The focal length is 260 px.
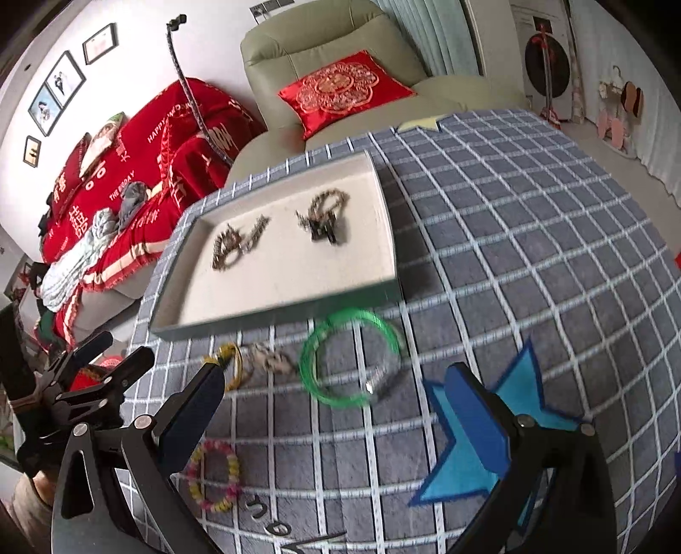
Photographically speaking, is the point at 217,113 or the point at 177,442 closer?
the point at 177,442

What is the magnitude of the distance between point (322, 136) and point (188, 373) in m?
0.743

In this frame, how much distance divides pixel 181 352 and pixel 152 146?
1555 millimetres

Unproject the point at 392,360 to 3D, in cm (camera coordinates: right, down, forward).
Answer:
(4.0, 4.7, 17.1)

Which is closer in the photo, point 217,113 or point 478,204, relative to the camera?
point 478,204

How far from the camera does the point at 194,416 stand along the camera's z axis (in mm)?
77

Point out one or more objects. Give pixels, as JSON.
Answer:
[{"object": "pink-and-yellow bead bracelet", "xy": [215, 475]}, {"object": "yellow bracelet", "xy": [234, 367]}, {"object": "green bangle", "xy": [349, 358]}]

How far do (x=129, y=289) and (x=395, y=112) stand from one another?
4.974ft

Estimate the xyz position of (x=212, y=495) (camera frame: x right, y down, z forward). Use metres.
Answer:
(-0.106, 0.179, 0.158)

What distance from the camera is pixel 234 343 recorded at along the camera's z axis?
24.2 cm

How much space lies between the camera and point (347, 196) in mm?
301

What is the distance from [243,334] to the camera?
245 mm

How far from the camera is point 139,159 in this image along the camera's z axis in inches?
44.65

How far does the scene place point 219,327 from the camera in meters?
0.235

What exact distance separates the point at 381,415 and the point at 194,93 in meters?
1.671

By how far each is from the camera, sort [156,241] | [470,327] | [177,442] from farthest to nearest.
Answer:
[156,241]
[470,327]
[177,442]

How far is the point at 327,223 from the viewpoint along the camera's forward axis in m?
0.260

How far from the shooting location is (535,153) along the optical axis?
0.240m
